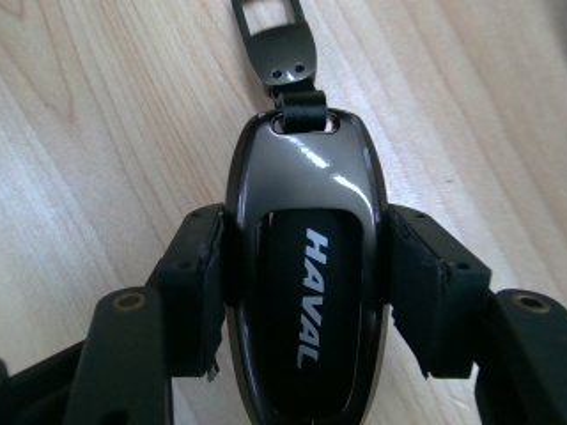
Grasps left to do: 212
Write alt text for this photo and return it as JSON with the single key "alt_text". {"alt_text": "A glossy dark HAVAL key fob held between two black gripper fingers above a light wood-grain surface."}
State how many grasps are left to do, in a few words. 212 grasps
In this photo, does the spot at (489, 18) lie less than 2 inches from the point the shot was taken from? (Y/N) N
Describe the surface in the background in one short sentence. It is a light surface with a wood-grain pattern.
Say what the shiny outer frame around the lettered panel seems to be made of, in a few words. Polished metal or metallic-coated plastic
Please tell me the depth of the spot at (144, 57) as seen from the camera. 5.1 inches
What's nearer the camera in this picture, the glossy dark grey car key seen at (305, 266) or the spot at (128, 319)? the spot at (128, 319)
